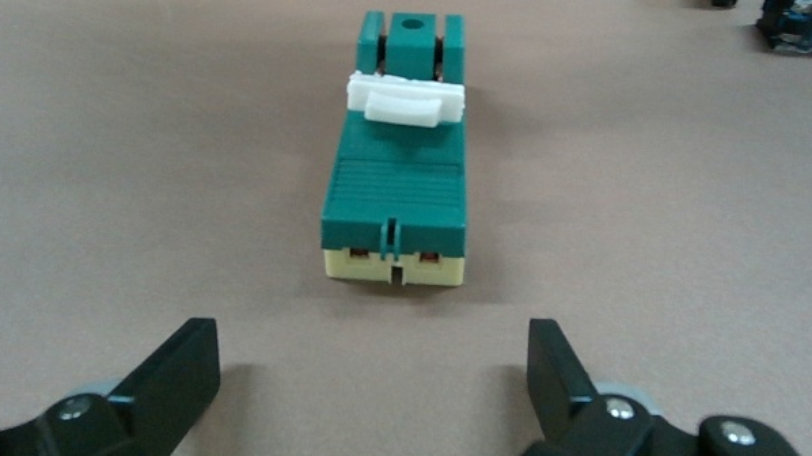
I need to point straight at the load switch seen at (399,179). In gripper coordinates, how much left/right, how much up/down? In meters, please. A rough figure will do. right 0.01, then up 0.05
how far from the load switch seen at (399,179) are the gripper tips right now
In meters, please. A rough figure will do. 0.05
